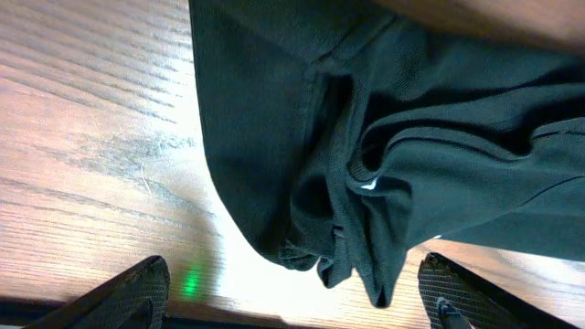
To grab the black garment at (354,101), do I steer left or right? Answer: right
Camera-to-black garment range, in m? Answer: 0.160
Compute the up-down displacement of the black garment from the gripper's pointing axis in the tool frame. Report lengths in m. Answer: up by 0.032
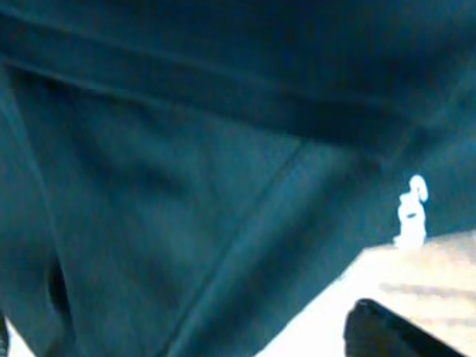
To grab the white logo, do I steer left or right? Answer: right
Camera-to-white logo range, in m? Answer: 0.171
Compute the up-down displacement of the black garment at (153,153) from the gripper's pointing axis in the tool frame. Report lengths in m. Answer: up by 0.005
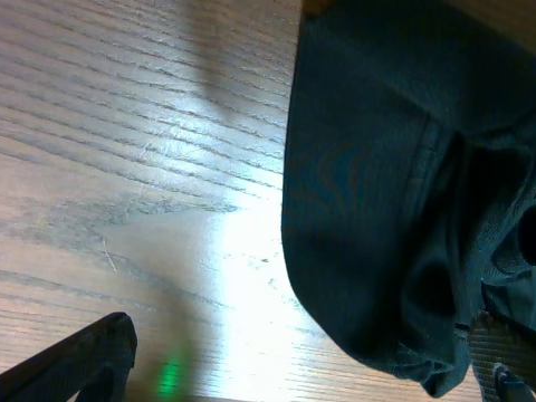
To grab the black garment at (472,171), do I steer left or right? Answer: right
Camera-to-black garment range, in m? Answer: 0.162
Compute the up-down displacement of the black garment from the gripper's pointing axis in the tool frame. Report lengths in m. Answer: up by 0.013
